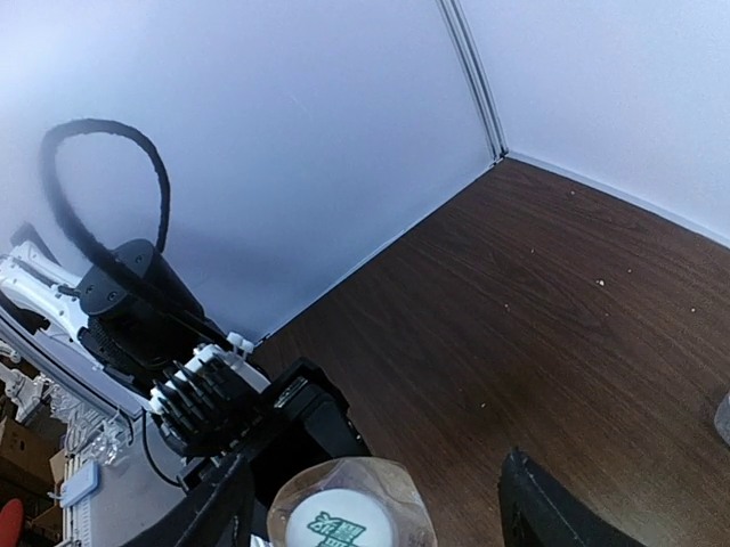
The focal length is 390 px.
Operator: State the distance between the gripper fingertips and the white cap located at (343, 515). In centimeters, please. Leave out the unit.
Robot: 1.8
